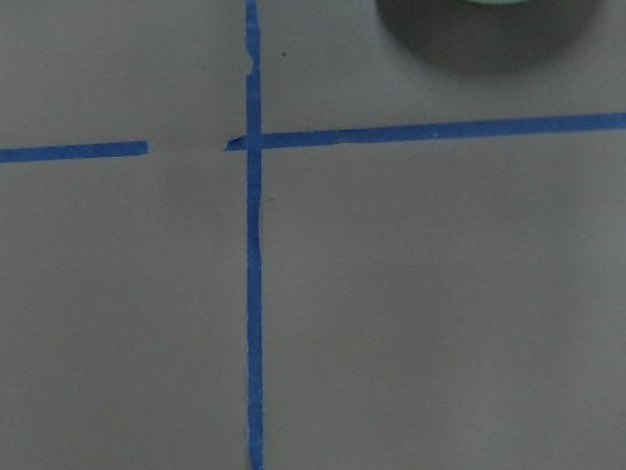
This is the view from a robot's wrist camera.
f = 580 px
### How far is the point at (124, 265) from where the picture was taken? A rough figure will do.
38 cm.

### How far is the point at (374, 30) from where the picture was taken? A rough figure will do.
37 cm.

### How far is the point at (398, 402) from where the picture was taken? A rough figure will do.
35 cm.

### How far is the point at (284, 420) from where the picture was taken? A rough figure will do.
36 cm.

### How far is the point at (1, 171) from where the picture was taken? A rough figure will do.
40 cm.

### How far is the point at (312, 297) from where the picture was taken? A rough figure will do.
36 cm.

